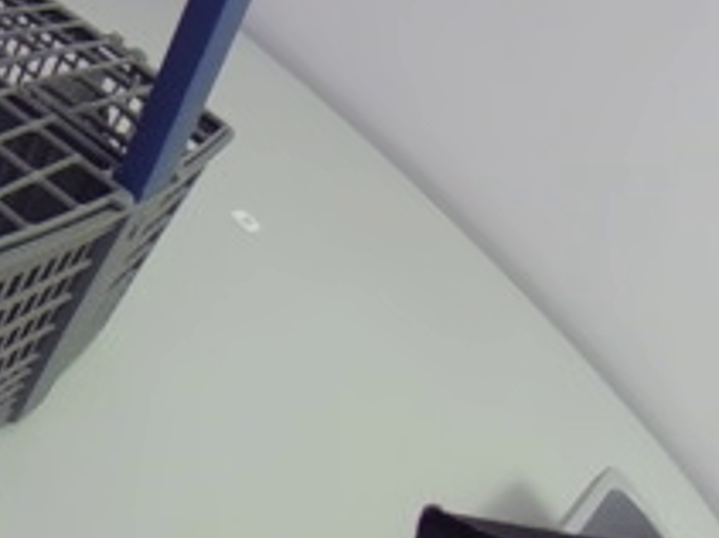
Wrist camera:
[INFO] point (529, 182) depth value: 69.0 cm
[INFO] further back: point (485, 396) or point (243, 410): Point (485, 396)
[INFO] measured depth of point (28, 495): 25.5 cm
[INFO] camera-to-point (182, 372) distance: 35.4 cm
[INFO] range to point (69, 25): 27.4 cm
